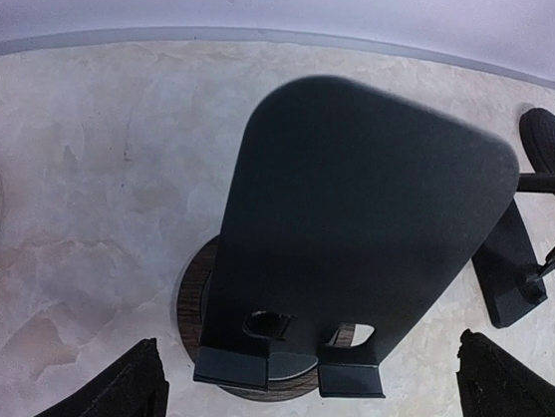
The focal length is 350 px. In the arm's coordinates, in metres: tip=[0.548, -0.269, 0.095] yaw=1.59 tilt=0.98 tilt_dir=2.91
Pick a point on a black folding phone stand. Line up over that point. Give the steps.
Black folding phone stand: at (367, 196)
Where the gripper would land: (294, 359)
Offset right in the picture ≈ -0.001 m
Offset up in the picture ≈ 0.034 m
Picture right, in the arm's axes = (cos(yaw), sin(yaw)) = (cos(1.59), sin(1.59)) = (-0.019, 1.000)
Picture up, in the arm's axes = (-sin(yaw), cos(yaw)) = (-1.000, -0.019)
Move = offset right × picture right + offset up × picture up = -0.001 × (-0.019, 1.000) + 0.034 × (-1.000, -0.019) = (-0.034, -0.002) m
Target = tip + move = (0.548, -0.269) + (-0.034, -0.002) = (0.514, -0.271) m
Length of the move = √((-0.034)² + (-0.002)²) = 0.034 m
Lined up before the move (within 0.02 m)? 0.034 ≥ 0.02, so no
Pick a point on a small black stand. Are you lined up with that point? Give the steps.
Small black stand: at (550, 146)
Where the gripper would land: (294, 359)
Offset right in the picture ≈ 0.292 m
Offset up in the picture ≈ 0.177 m
Picture right, in the arm's axes = (cos(yaw), sin(yaw)) = (cos(1.59), sin(1.59)) = (-0.019, 1.000)
Picture up, in the arm's axes = (-sin(yaw), cos(yaw)) = (-1.000, -0.019)
Move = offset right × picture right + offset up × picture up = 0.292 × (-0.019, 1.000) + 0.177 × (-1.000, -0.019) = (-0.183, 0.289) m
Target = tip + move = (0.548, -0.269) + (-0.183, 0.289) = (0.365, 0.020) m
Length of the move = √((-0.183)² + 0.289²) = 0.342 m
Lined up (within 0.02 m)? 0.342 ≥ 0.02, so no
